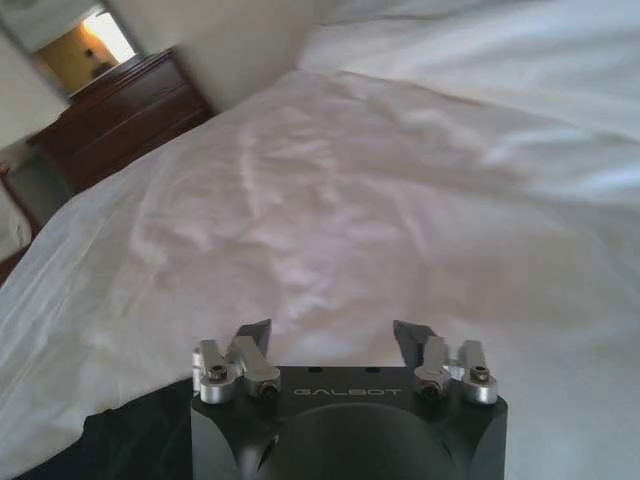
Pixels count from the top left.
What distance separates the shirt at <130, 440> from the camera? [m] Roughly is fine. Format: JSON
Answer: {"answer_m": 0.35}
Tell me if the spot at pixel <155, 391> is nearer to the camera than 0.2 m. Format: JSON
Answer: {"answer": false}
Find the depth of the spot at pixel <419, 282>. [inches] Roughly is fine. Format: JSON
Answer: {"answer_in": 14}
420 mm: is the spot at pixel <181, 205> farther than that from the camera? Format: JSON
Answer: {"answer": true}
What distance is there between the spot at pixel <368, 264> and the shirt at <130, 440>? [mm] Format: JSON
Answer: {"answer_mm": 274}
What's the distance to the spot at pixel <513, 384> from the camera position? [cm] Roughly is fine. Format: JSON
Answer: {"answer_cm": 24}
